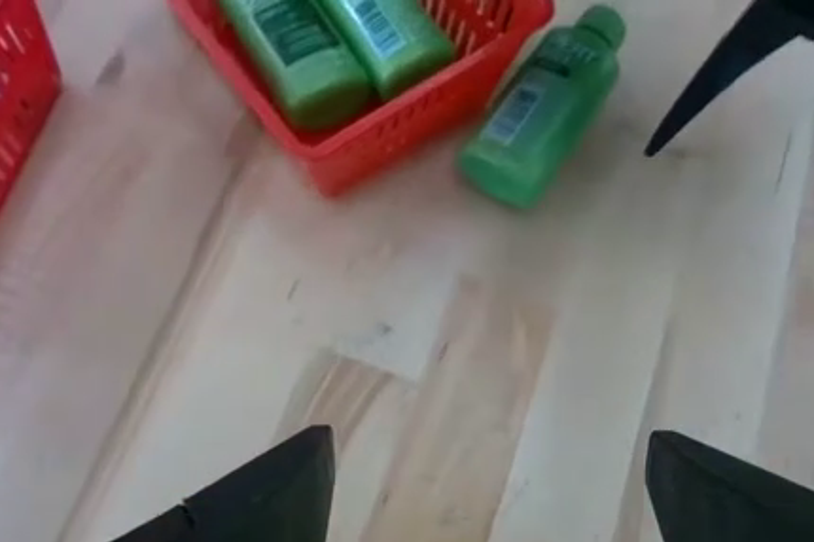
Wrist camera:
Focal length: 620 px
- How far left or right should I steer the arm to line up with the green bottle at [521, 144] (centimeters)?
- 2.3 centimeters right or so.
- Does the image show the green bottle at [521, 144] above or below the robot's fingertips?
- The green bottle at [521, 144] appears above the robot's fingertips in the image.
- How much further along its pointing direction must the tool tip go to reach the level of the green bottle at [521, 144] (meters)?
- 0.162 meters in the pointing direction.
